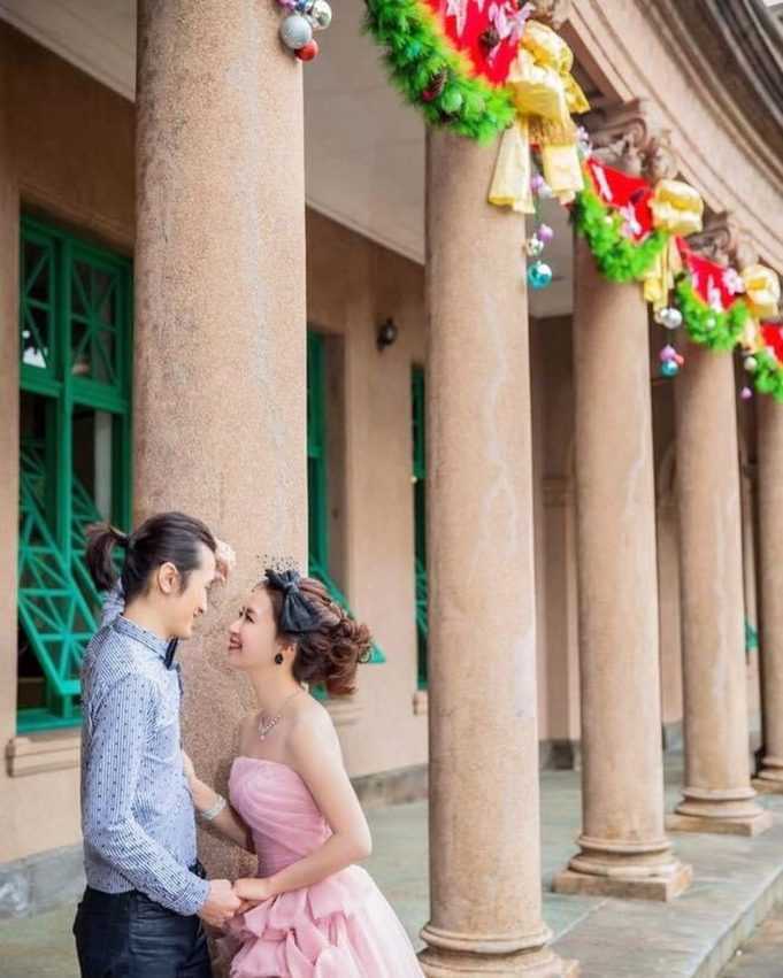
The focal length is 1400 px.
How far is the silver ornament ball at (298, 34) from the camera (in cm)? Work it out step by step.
Edge pixels: (295, 13), (295, 51)
Real size ≈ 11.2 cm
Size in the image = 51 - 13 = 38 px
Distance = focal length * real size / size in the image = 1400 * 11.2 / 38 = 412.6 cm
